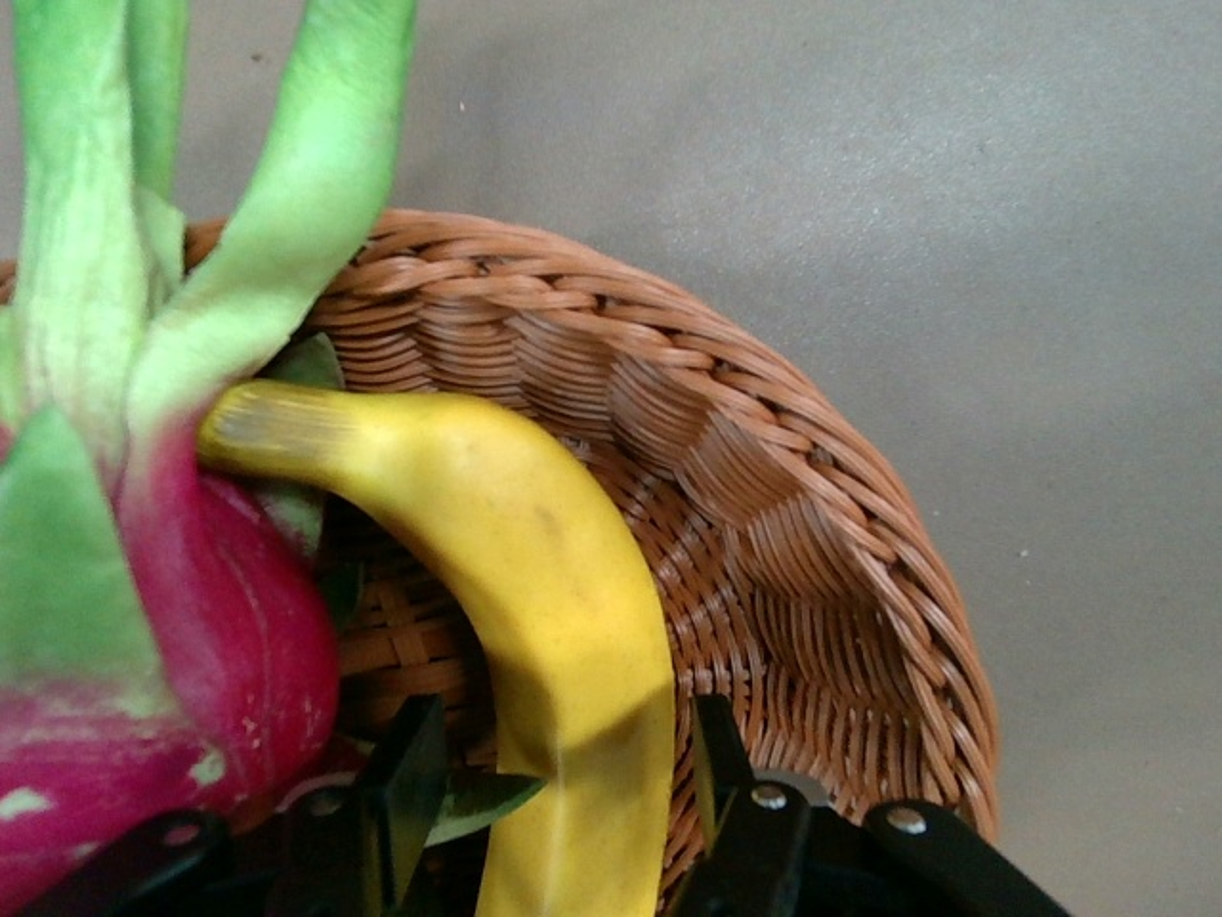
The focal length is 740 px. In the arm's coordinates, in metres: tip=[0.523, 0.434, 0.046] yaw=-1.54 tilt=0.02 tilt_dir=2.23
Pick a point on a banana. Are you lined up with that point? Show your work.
Banana: at (464, 478)
Where the gripper would land: (566, 730)
Gap right in the image ≈ -0.016 m
Gap up in the image ≈ 0.060 m
Image right, in the arm's axes = (cos(yaw), sin(yaw)) = (cos(-1.54), sin(-1.54)) = (0.031, -1.000)
Image up, in the arm's axes = (-sin(yaw), cos(yaw)) = (1.000, 0.031)
Move = gap right * image right + gap up * image up = -0.016 * (0.031, -1.000) + 0.060 * (1.000, 0.031) = (0.060, 0.018) m
Target = tip + move = (0.523, 0.434) + (0.060, 0.018) = (0.583, 0.452) m
Distance to move = sqrt(0.060^2 + 0.018^2) = 0.063 m
Lined up (within 0.02 m)? 0.063 >= 0.02, so no
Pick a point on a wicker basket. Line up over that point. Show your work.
Wicker basket: at (812, 600)
Where the gripper would land: (566, 730)
Gap right in the image ≈ 0.057 m
Gap up in the image ≈ 0.025 m
Image right, in the arm's axes = (cos(yaw), sin(yaw)) = (cos(-1.54), sin(-1.54)) = (0.031, -1.000)
Image up, in the arm's axes = (-sin(yaw), cos(yaw)) = (1.000, 0.031)
Move = gap right * image right + gap up * image up = 0.057 * (0.031, -1.000) + 0.025 * (1.000, 0.031) = (0.027, -0.056) m
Target = tip + move = (0.523, 0.434) + (0.027, -0.056) = (0.550, 0.378) m
Distance to move = sqrt(0.027^2 + (-0.056)^2) = 0.062 m
Lined up already (within 0.02 m)? 0.062 >= 0.02, so no
